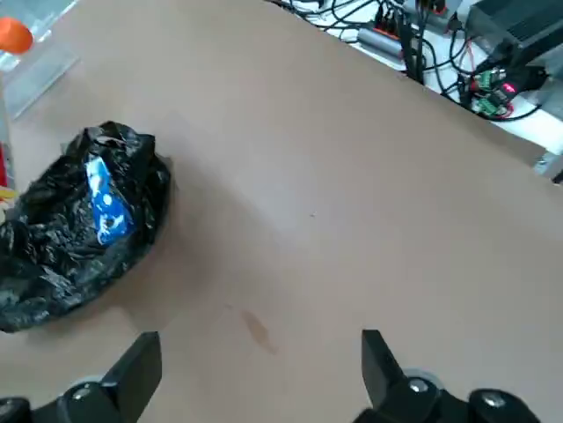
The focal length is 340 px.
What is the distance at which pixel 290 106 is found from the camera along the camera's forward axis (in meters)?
0.638

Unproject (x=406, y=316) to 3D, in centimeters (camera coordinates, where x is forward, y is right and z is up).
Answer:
(46.4, 17.0, -14.2)

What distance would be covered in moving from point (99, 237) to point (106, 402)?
52.4 cm

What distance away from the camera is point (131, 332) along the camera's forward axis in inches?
21.92

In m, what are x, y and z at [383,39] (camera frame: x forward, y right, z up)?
(0.613, 0.182, 0.314)

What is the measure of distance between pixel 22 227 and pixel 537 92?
946 millimetres

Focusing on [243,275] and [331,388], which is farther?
[243,275]

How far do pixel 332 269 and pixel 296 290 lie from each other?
0.210ft

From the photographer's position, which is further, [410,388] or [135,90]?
[135,90]

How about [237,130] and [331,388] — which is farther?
[237,130]

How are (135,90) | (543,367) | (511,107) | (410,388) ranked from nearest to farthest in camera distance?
1. (410,388)
2. (543,367)
3. (511,107)
4. (135,90)

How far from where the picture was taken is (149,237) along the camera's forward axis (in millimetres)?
588

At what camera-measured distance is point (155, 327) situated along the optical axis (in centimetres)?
55.0

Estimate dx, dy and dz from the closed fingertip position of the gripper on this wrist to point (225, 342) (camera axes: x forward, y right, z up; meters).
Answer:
(0.358, -0.078, -0.141)

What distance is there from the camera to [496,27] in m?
0.530

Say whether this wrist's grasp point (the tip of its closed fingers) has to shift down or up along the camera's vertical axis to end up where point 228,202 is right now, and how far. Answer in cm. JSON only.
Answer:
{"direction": "up", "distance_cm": 7.3}

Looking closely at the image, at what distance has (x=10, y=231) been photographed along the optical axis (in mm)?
650

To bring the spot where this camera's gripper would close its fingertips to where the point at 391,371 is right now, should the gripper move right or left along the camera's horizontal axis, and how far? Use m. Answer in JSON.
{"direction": "right", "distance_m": 0.042}

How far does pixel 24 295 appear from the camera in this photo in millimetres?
564

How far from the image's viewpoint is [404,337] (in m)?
0.456

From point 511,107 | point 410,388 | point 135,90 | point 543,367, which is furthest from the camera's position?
point 135,90

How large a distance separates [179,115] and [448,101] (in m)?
0.505

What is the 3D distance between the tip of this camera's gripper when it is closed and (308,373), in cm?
35.9

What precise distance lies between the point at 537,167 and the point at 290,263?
0.384m

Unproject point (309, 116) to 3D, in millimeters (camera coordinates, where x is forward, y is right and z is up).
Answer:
(618, 48, 175)

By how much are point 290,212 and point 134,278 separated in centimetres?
29.6

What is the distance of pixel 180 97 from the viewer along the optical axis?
715 millimetres
